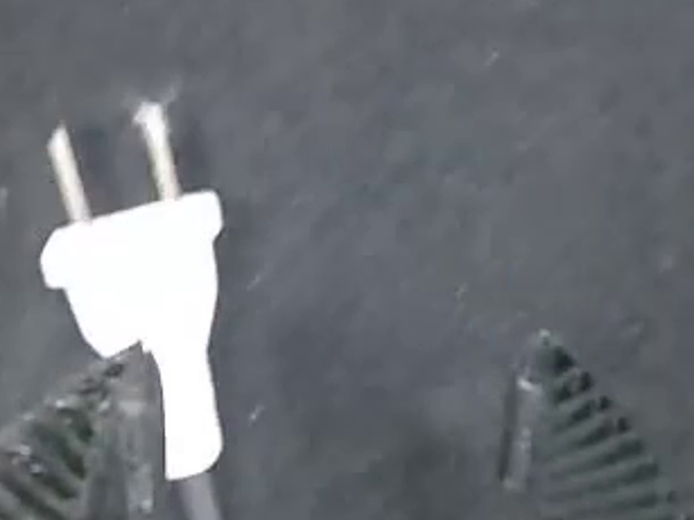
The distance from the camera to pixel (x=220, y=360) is 15.2cm.
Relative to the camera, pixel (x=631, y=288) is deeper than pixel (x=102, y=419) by 5.7cm.
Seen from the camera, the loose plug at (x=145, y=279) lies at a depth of 14.3cm.
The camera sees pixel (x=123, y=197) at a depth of 14.3cm.
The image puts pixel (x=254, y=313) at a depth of 15.1cm.
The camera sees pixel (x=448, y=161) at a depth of 15.2cm.
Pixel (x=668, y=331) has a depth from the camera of 16.7cm.
